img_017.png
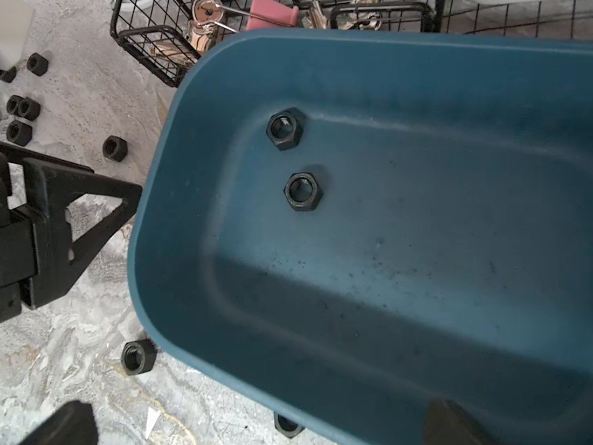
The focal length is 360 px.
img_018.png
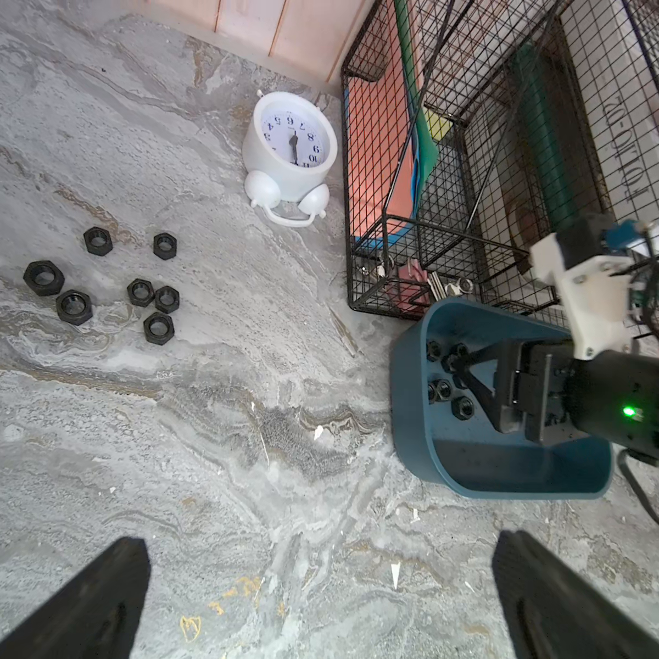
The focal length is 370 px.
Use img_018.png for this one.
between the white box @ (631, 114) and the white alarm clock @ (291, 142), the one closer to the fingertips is the white alarm clock.
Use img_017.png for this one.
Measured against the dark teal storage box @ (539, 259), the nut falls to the left in the image.
